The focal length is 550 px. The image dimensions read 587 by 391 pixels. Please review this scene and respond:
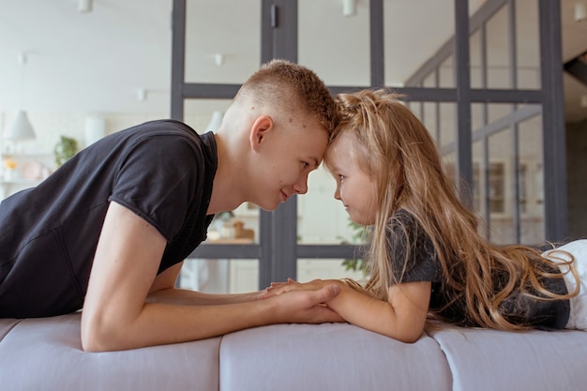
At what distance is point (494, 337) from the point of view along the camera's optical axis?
955 mm

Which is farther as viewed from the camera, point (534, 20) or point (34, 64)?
point (34, 64)

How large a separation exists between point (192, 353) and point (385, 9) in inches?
75.7

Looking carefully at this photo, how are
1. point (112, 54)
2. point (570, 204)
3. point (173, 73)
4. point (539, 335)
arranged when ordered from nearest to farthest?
point (539, 335)
point (173, 73)
point (112, 54)
point (570, 204)

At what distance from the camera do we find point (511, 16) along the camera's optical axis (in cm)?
253

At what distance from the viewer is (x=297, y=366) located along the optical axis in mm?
860

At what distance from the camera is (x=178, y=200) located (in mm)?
964

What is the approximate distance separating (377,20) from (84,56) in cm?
358

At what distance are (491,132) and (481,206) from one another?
1.12ft

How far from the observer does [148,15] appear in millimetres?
3938

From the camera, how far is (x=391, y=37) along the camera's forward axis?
2.38 metres

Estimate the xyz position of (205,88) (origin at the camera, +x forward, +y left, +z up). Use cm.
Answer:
(232, 37, 45)

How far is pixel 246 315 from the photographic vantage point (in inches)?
39.3

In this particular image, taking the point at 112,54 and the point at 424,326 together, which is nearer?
the point at 424,326

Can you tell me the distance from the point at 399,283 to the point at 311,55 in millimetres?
1525

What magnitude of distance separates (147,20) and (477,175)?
276cm

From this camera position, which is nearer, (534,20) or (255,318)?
(255,318)

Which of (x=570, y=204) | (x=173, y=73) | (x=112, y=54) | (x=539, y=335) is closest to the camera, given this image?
(x=539, y=335)

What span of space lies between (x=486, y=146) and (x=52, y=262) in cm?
195

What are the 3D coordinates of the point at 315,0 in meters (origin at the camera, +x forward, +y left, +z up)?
(2.42, -0.10, 0.86)

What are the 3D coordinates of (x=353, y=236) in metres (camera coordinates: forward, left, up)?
(2.55, -0.28, -0.19)

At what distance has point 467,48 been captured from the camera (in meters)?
2.42

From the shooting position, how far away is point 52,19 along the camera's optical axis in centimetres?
416
